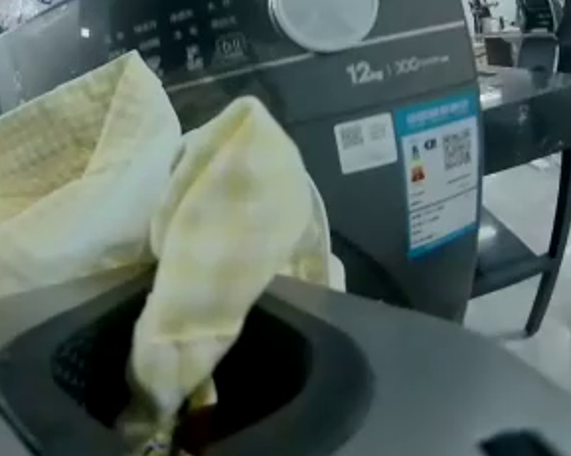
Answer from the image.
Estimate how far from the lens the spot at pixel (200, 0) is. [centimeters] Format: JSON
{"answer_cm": 14.4}
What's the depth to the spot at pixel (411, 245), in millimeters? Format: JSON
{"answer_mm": 232}
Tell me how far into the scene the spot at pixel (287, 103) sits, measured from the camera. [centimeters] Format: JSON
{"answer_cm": 17.8}
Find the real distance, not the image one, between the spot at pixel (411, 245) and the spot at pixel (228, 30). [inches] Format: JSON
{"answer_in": 7.8}
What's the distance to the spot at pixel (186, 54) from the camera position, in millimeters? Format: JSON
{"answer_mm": 159}
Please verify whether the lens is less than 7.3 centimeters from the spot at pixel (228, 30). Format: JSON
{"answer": false}
